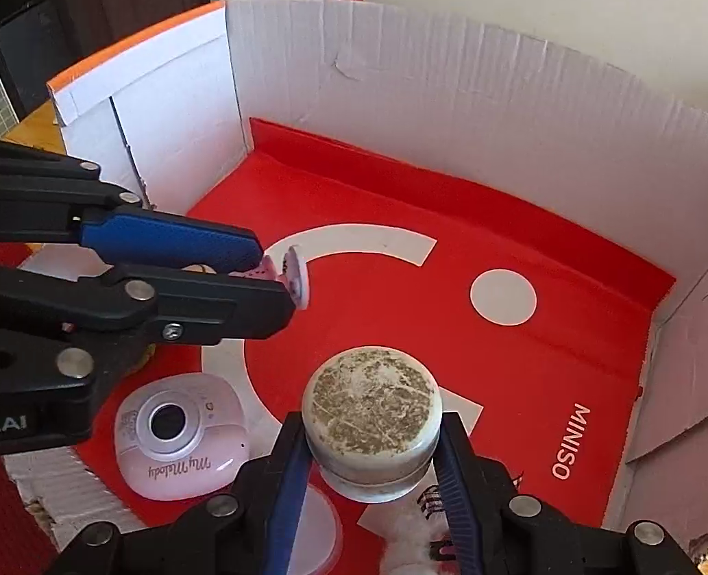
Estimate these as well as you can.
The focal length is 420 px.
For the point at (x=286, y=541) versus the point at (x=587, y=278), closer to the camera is the point at (x=286, y=541).
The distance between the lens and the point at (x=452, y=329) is 18.2 cm.
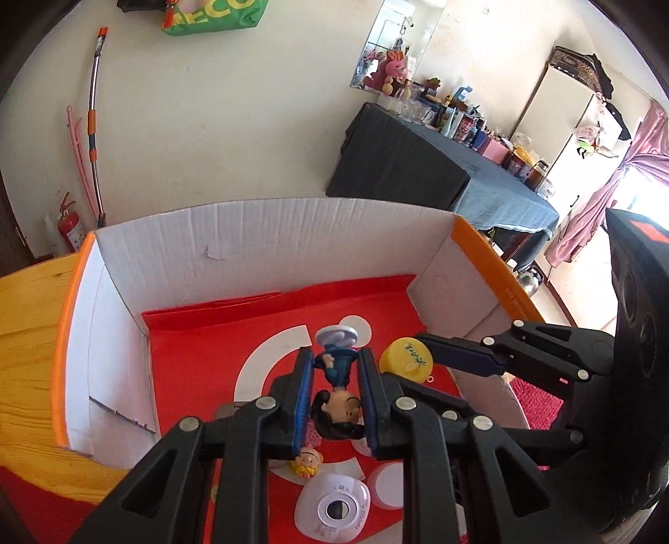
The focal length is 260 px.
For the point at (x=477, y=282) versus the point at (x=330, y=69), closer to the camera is the point at (x=477, y=282).
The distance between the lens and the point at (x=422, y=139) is 71.3 cm.
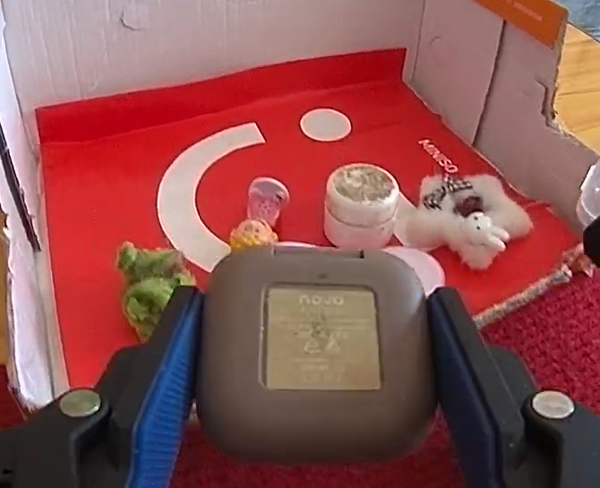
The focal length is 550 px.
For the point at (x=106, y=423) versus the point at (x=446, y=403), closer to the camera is the point at (x=106, y=423).
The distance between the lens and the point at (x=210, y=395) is 10.3 cm.
